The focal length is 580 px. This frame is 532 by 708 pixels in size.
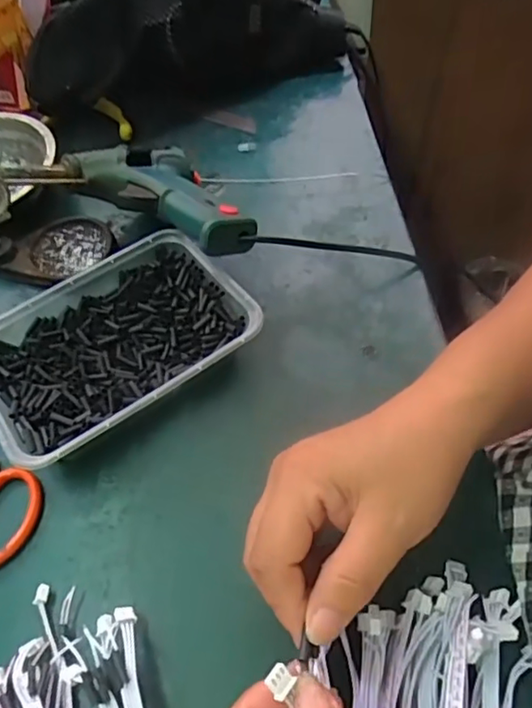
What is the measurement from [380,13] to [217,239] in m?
0.554

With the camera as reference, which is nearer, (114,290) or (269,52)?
(114,290)

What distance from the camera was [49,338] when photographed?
0.366 m

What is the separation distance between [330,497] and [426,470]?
3.9 cm

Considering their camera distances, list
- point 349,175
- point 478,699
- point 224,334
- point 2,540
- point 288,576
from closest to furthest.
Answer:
point 288,576, point 478,699, point 2,540, point 224,334, point 349,175

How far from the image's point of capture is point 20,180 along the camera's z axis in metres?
0.377

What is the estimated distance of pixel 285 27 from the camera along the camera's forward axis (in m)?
0.498

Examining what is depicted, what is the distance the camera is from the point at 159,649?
284 millimetres

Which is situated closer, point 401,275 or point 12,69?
point 401,275

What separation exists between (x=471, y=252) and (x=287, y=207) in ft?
2.220

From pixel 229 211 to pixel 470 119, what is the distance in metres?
0.622

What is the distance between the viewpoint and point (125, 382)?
34.6 centimetres

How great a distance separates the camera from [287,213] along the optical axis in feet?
1.468

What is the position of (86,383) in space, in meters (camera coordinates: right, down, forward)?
(-0.109, 0.018, 0.346)

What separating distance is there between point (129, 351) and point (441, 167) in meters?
0.705

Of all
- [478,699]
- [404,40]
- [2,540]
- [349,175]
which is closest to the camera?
[478,699]

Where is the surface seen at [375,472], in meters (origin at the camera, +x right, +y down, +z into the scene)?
(0.043, 0.047, 0.233)

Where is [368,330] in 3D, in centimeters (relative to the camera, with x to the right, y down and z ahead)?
(6.7, -1.5, 38.4)

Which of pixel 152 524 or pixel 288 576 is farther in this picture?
pixel 152 524

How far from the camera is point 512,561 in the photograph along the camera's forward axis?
281mm

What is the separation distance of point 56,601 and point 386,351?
240 mm

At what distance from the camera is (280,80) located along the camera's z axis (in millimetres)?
524

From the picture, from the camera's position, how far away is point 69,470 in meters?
0.339
